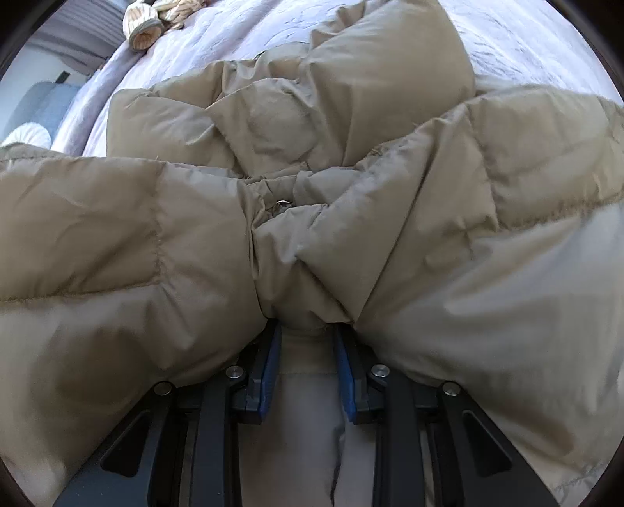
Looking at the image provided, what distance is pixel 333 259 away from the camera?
78 millimetres

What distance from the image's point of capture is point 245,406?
6.1 cm

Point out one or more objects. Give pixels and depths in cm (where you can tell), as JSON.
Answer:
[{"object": "tan puffer jacket", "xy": [155, 242], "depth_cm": 6.4}, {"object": "metal snap", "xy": [284, 203]}, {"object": "round white cushion", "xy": [23, 136]}]

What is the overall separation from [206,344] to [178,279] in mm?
23

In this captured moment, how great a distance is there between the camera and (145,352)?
56 mm

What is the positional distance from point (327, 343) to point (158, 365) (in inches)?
2.93

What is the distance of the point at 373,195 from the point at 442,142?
0.033 m

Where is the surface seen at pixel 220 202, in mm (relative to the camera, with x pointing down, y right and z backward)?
(-22, -30, -77)

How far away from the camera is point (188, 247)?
0.069 metres

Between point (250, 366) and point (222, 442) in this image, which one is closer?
point (222, 442)

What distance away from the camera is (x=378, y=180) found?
0.073 m

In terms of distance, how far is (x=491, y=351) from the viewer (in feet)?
0.165

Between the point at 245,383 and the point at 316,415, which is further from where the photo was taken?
the point at 316,415

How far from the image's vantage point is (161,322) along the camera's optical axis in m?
0.060

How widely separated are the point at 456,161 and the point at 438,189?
0.013m

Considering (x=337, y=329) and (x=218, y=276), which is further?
(x=337, y=329)

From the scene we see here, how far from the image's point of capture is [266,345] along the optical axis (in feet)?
0.284

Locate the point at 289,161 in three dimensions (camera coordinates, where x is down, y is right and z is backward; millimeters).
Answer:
(-65, -10, -140)
